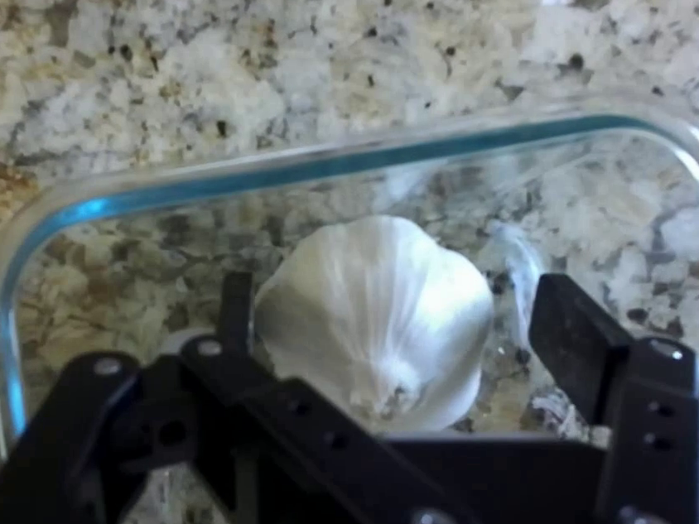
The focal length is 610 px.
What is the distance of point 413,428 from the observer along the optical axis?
0.155m

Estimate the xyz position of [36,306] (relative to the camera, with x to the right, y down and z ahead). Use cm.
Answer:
(-9.6, 1.4, 17.8)

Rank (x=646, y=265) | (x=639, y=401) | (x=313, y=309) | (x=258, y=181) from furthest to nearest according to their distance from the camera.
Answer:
(x=646, y=265) → (x=313, y=309) → (x=258, y=181) → (x=639, y=401)

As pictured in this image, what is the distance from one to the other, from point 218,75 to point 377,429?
4.47 inches

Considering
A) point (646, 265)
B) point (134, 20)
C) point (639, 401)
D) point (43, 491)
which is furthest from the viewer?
point (646, 265)

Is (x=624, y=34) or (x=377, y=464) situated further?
(x=624, y=34)

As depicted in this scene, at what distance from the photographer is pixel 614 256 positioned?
19.9 centimetres

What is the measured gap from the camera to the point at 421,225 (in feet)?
0.625

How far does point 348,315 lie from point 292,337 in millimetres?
16

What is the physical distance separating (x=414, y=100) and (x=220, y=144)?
6.1cm

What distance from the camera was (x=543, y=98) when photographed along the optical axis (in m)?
0.195

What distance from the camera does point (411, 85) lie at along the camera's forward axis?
19.0 cm

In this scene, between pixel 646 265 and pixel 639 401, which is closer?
pixel 639 401

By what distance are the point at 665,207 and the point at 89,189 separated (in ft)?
0.561

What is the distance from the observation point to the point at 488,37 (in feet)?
0.631

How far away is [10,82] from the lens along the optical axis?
0.176m

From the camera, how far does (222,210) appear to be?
0.183m

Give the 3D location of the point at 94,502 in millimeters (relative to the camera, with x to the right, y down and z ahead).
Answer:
(-36, 34, 83)

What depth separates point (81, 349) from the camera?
18.0cm

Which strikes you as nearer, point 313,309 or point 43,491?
point 43,491

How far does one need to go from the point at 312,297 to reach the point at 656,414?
7.5 centimetres

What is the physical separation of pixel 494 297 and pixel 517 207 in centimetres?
2.9

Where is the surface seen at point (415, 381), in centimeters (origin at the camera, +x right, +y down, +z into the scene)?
(1.5, 2.8, 14.8)
